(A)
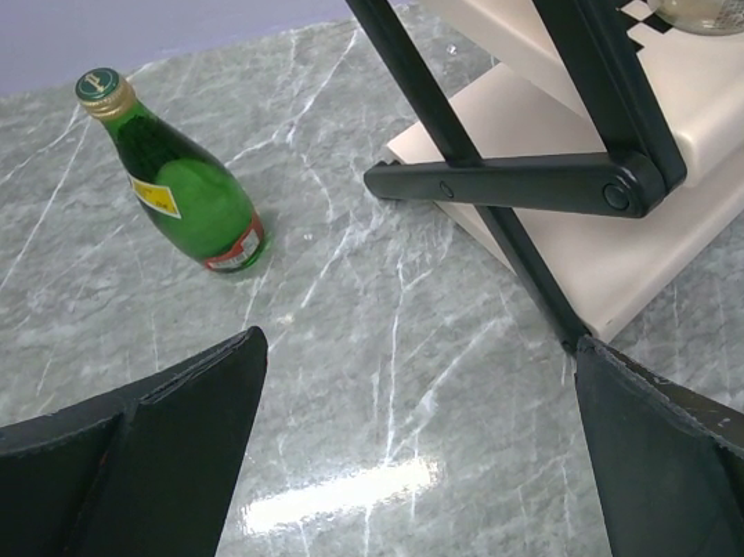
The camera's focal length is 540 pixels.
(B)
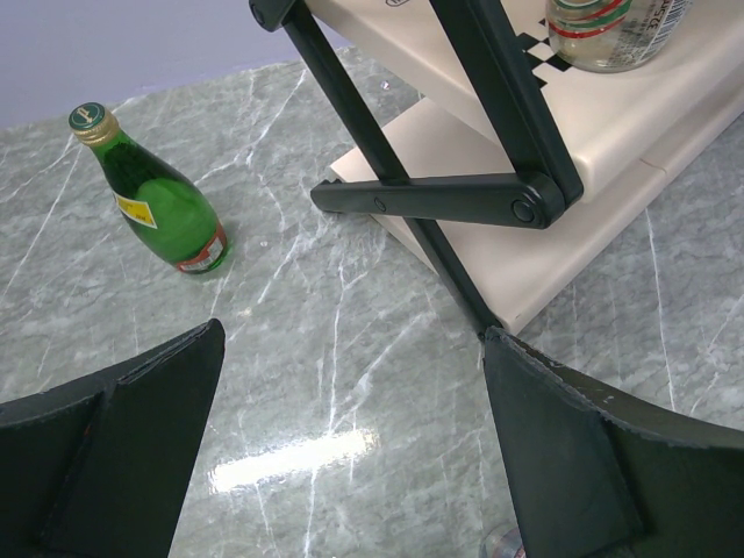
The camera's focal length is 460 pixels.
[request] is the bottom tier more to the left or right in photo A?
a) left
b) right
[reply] b) right
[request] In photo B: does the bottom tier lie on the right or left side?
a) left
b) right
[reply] b) right
